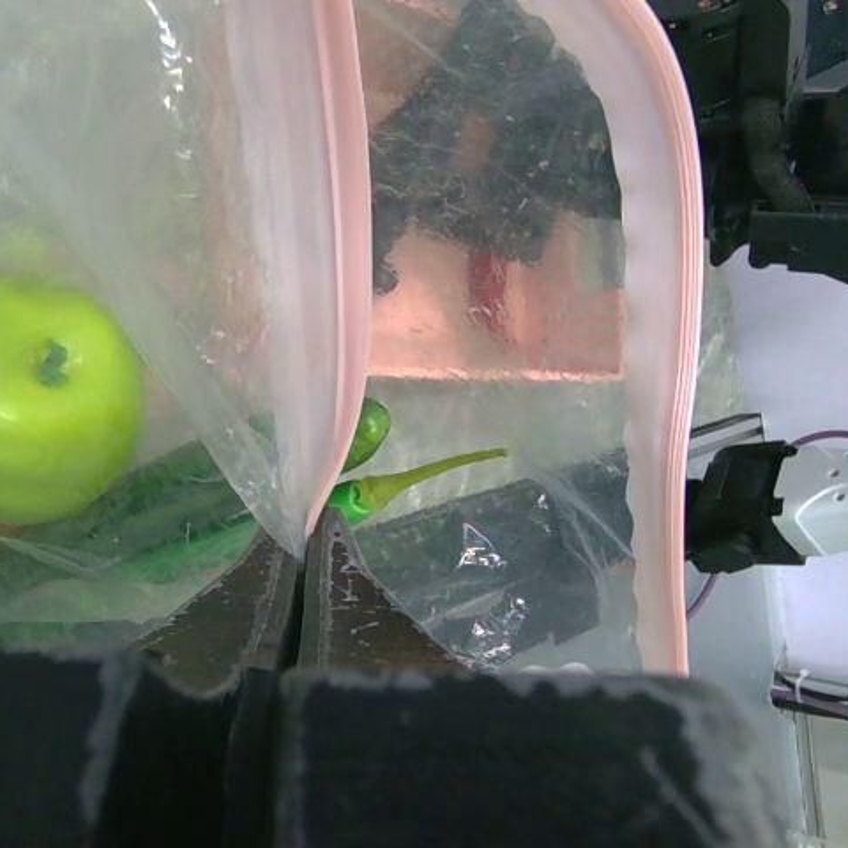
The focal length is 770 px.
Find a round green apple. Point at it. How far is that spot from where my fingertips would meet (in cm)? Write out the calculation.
Where the fingertips would meet: at (314, 518), depth: about 14.9 cm
Round green apple: at (32, 363), depth: about 22.1 cm
Ahead = object depth - fingertip depth = 22.1 - 14.9 = 7.2 cm
Right of the fingertips: about -8.5 cm
Down from the fingertips: about -3.7 cm
Straight-line distance = sqrt(ahead^2 + right^2 + down^2) = sqrt(7.2^2 + (-8.5)^2 + (-3.7)^2) = 11.7 cm
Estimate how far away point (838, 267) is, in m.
0.319
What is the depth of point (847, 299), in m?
0.743
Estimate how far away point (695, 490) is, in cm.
58.2
